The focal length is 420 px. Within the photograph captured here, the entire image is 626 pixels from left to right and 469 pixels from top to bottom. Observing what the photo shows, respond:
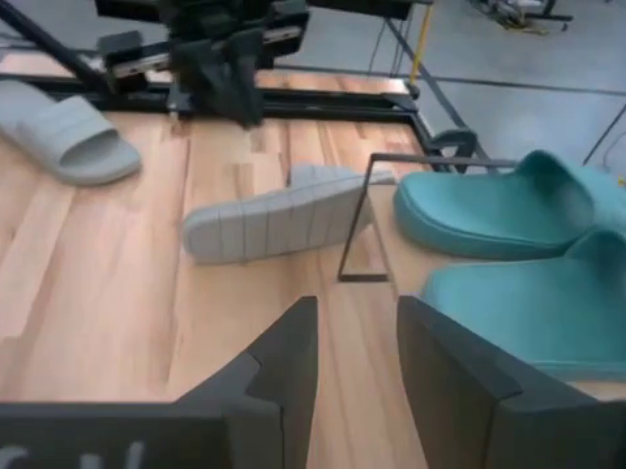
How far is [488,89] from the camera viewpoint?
316.0cm

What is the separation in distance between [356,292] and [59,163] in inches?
16.44

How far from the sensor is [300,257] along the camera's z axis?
526mm

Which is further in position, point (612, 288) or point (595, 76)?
point (595, 76)

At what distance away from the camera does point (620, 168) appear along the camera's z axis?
2465 mm

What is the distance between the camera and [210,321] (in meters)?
0.447

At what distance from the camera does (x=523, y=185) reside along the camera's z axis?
39.1 cm

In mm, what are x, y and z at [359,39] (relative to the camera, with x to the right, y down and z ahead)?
(387, -1618, 3494)

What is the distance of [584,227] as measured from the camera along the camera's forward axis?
1.053ft

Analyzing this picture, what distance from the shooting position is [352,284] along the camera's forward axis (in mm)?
506

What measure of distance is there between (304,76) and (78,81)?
1.350 ft

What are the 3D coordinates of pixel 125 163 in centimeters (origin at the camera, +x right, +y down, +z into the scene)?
(-25.5, -9.7, 58.2)

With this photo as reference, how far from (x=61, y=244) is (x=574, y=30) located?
5.545 meters

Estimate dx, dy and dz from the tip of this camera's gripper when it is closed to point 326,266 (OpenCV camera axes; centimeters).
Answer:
(0.4, 2.0, 41.2)

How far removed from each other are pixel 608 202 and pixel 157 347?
42.0cm

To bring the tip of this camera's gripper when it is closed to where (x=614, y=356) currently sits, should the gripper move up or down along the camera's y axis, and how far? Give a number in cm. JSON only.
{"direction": "down", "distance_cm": 6.0}

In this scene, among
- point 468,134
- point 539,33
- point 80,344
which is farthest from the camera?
point 539,33

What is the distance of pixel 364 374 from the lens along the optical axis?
42.5 cm

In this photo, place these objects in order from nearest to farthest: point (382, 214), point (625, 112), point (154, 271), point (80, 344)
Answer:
1. point (382, 214)
2. point (80, 344)
3. point (154, 271)
4. point (625, 112)

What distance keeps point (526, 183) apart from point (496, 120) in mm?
2734

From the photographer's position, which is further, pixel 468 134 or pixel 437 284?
pixel 468 134

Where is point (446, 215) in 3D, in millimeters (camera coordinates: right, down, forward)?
(107, -15, 335)

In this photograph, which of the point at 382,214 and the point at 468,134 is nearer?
the point at 382,214

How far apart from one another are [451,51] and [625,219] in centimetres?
376.3

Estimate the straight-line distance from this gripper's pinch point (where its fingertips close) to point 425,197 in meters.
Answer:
0.255

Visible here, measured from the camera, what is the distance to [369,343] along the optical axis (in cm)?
45.1

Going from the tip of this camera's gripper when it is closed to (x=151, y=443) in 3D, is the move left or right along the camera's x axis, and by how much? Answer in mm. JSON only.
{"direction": "left", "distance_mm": 26}
